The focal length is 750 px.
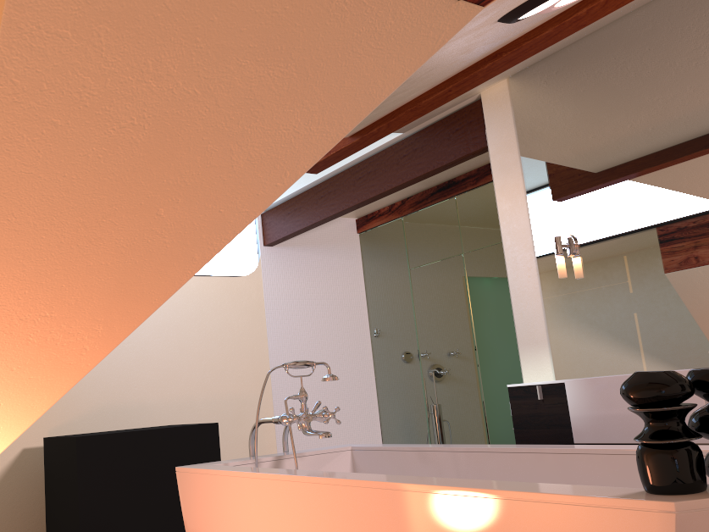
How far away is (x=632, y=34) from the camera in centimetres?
355

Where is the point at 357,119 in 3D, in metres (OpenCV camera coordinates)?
(0.01, -0.29, 1.52)

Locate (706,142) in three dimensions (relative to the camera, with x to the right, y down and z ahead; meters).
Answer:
(1.50, -0.52, 3.20)

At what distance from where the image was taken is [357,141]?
3.55 metres

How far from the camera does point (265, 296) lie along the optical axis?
252 inches

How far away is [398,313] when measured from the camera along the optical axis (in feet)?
21.6

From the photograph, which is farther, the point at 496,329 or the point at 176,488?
the point at 496,329

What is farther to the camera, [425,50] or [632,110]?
[632,110]

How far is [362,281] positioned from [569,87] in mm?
3503

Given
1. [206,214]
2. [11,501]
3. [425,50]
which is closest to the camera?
[425,50]

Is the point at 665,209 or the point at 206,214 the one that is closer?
the point at 206,214

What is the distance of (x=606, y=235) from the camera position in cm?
359

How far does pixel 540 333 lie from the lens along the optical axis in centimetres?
392

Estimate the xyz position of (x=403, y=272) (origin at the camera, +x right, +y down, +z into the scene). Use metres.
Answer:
(0.43, 0.06, 6.54)

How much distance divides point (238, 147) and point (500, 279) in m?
4.35

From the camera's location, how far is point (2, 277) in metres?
1.49

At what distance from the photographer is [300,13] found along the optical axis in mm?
1284

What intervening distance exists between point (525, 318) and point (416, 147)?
143 cm

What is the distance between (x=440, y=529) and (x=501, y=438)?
410 cm

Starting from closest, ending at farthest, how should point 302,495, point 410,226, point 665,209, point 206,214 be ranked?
point 206,214 < point 302,495 < point 665,209 < point 410,226

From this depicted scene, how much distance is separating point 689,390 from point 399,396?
5374mm

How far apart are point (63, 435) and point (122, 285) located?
3656 millimetres

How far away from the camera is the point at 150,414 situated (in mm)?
5618
